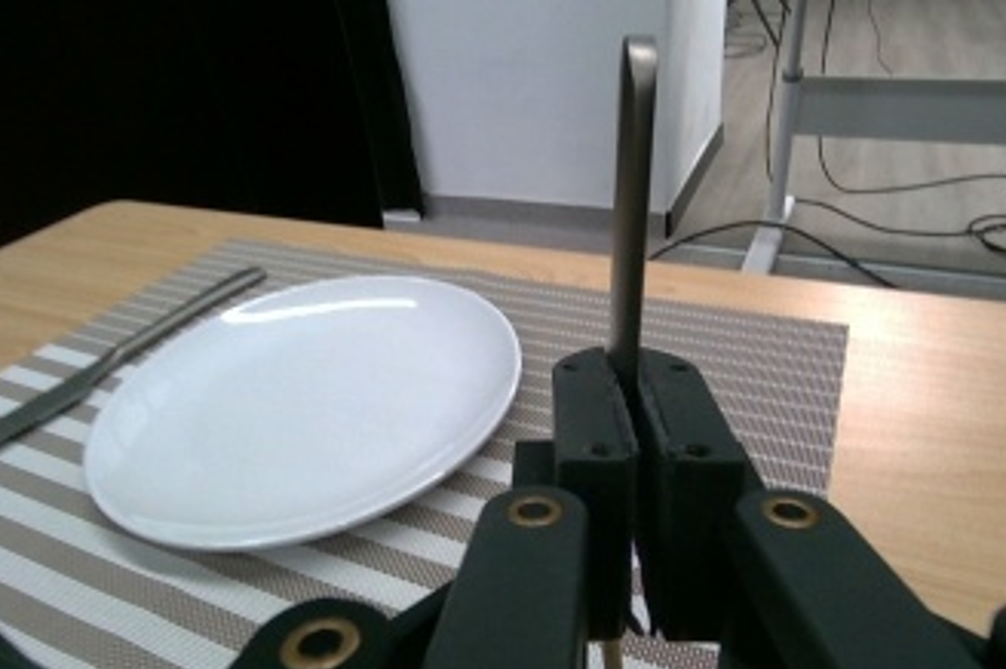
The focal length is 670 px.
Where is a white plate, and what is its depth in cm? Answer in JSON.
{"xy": [299, 415], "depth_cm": 32.6}
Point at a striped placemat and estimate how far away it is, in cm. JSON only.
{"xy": [136, 615], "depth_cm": 24.3}
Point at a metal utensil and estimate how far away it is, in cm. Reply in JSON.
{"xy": [78, 385], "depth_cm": 35.9}
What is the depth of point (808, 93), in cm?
164.3
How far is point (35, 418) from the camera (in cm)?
33.7
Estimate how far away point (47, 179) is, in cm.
105.0
